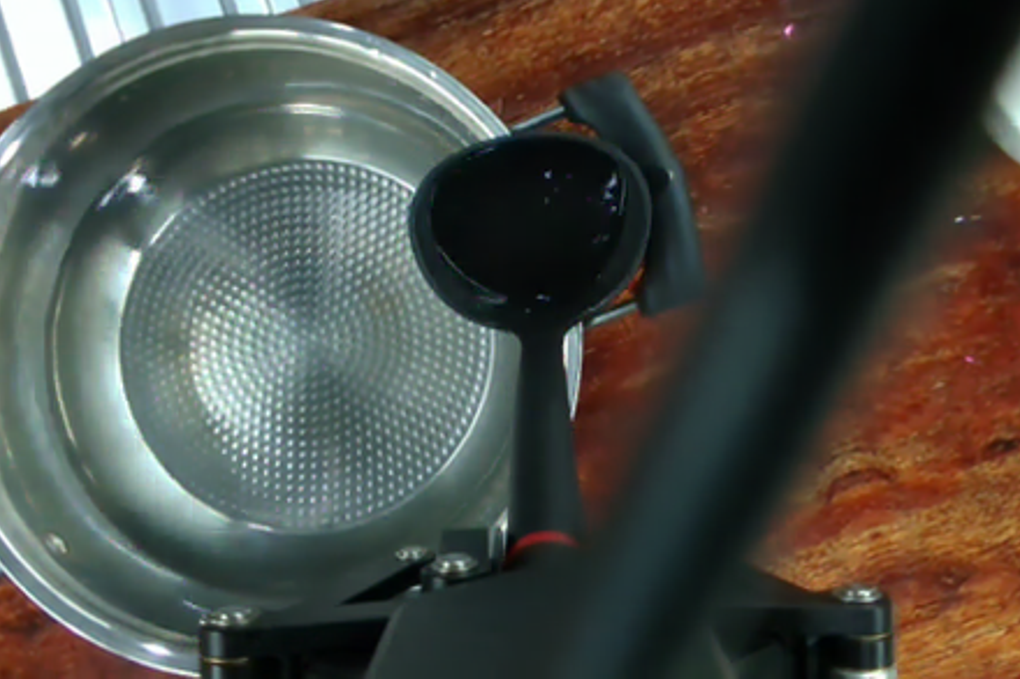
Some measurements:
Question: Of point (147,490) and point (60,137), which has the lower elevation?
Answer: point (147,490)

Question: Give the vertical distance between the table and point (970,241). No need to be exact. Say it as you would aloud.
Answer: zero inches

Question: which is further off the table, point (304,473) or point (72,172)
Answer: point (72,172)

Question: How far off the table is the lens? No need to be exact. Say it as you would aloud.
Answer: twenty-two inches

